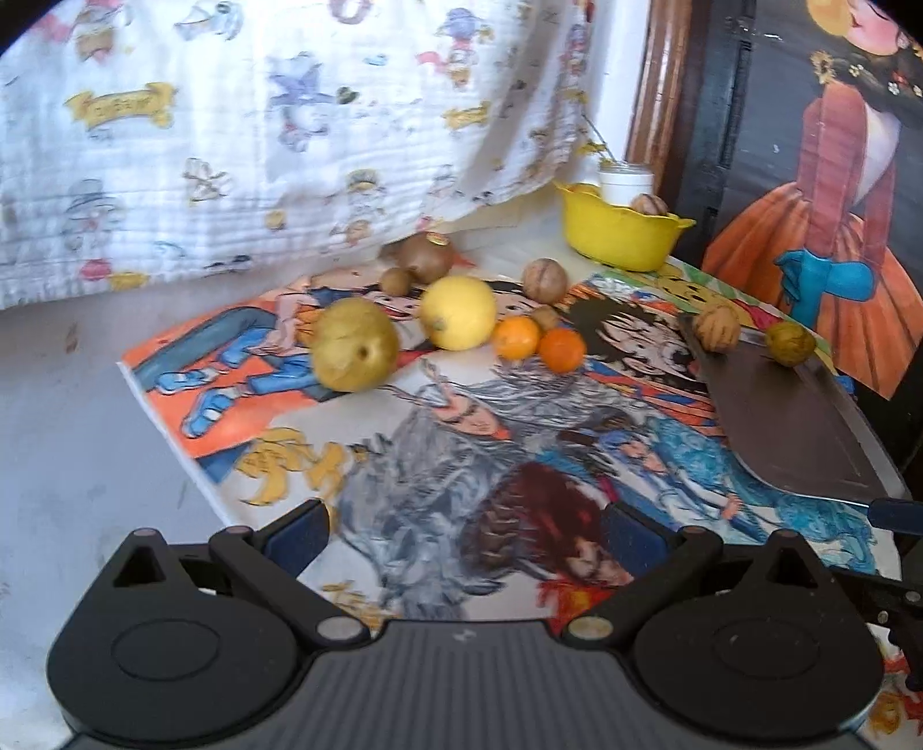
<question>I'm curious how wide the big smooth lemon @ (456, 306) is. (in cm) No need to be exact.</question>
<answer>around 5 cm</answer>
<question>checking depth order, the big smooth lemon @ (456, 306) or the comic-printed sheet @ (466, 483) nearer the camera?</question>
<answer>the comic-printed sheet</answer>
